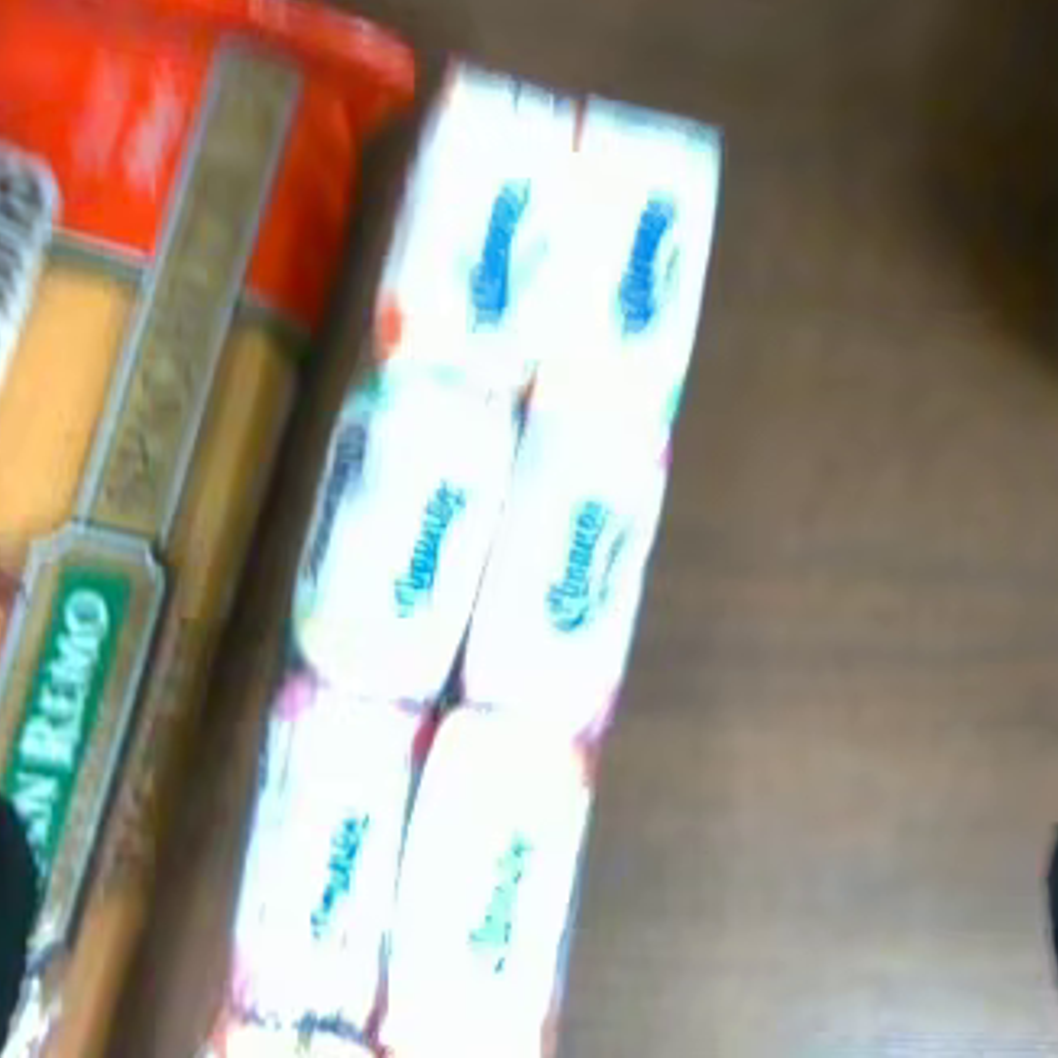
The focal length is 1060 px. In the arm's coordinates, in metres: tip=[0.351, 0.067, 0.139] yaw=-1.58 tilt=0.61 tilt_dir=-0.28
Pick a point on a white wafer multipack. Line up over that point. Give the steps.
White wafer multipack: at (490, 509)
Going straight down, the gripper lands at: (477, 744)
Offset right in the image ≈ 0.002 m
Offset up in the image ≈ 0.038 m
Image right, in the arm's axes = (cos(yaw), sin(yaw)) = (cos(-1.58), sin(-1.58)) = (-0.009, -1.000)
Image up, in the arm's axes = (-sin(yaw), cos(yaw)) = (1.000, -0.009)
Move = offset right × image right + offset up × image up = 0.002 × (-0.009, -1.000) + 0.038 × (1.000, -0.009) = (0.038, -0.002) m
New position = tip + move = (0.351, 0.067) + (0.038, -0.002) = (0.389, 0.065) m
Length of the move = √(0.038² + (-0.002)²) = 0.038 m
Lined up before the move (within 0.02 m)? 0.038 ≥ 0.02, so no
